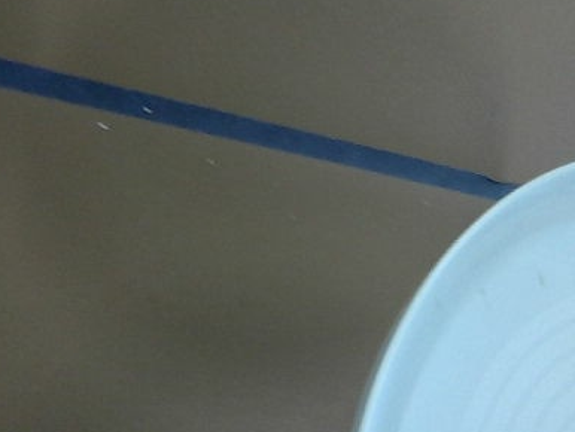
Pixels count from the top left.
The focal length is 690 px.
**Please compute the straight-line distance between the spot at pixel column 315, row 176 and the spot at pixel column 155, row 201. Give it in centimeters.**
6.4 cm

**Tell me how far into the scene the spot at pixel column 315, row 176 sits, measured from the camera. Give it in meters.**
0.276 m

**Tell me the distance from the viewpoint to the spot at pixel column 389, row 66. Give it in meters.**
0.281 m

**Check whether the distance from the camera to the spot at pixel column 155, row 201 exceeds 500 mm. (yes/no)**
no

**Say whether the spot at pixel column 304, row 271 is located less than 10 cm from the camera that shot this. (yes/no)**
no

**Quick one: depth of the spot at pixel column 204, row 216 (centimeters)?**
26.4 cm

